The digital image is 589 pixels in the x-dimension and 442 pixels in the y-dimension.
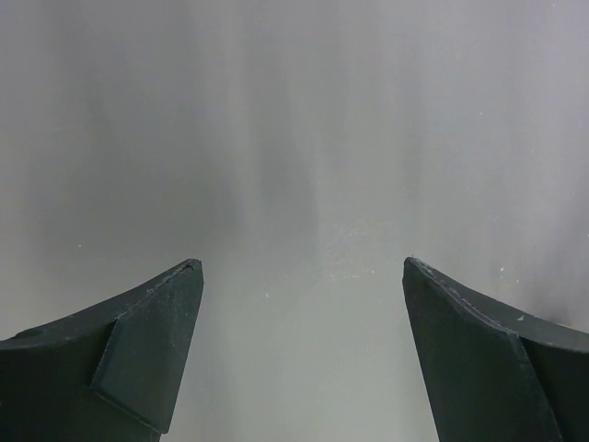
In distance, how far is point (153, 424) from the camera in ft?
0.34

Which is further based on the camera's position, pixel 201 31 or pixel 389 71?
pixel 389 71

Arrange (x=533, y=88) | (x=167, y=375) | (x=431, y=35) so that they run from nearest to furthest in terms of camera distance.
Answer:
(x=167, y=375) → (x=431, y=35) → (x=533, y=88)

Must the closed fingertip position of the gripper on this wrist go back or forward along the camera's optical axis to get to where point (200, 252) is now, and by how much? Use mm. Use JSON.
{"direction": "forward", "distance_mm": 72}

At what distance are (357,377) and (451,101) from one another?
8.46 inches

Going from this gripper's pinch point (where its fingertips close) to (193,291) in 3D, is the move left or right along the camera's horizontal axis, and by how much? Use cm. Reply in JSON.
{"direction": "left", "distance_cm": 4.2}

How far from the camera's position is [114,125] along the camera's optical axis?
19.9 cm

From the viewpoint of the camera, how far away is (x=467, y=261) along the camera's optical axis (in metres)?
0.28

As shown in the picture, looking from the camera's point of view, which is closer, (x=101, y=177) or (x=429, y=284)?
(x=429, y=284)

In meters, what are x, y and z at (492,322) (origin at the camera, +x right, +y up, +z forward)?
(0.045, -0.023, 0.082)

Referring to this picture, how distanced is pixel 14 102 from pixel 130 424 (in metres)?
0.18

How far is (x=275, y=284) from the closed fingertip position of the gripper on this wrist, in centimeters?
9.4

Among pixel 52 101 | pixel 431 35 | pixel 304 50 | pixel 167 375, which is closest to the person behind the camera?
pixel 167 375

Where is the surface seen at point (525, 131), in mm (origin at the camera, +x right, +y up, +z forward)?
(181, 73, 286)

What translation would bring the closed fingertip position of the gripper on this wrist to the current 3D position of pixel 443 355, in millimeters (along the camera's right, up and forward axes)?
(42, -21, -43)

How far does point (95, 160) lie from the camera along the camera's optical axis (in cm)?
19.8

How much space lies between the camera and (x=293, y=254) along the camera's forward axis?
240 millimetres

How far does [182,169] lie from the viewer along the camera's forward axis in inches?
8.38

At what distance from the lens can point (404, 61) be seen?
0.811 feet

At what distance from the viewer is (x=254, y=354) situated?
0.24m

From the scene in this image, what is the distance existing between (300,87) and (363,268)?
13.0cm

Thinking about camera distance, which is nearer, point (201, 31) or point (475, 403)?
point (475, 403)

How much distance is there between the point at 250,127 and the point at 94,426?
0.18 metres

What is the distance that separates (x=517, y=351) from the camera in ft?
0.23

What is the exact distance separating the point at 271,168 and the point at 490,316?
166 millimetres

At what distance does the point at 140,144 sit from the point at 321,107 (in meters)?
0.11

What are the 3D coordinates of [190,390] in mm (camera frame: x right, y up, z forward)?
(-70, -109, 230)
